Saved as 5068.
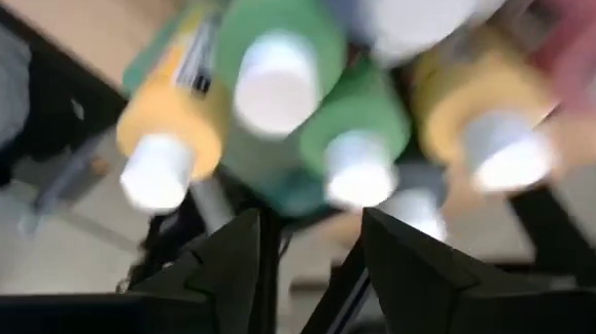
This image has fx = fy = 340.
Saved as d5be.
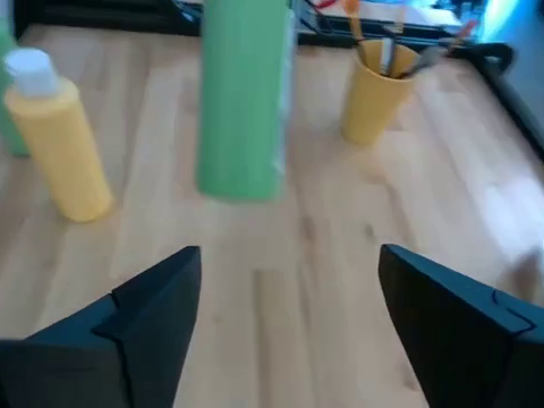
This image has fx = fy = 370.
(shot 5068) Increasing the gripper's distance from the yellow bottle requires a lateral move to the left.
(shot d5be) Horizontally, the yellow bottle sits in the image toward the left.
